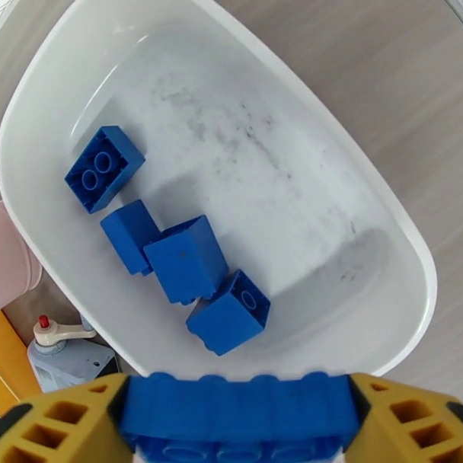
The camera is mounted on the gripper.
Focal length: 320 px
end effector tip to the shallow white plastic tub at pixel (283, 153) distance ... 12.9 centimetres
sideways move to the long blue studded brick ... left by 0.3 centimetres
the long blue studded brick observed depth ... 7.4 centimetres
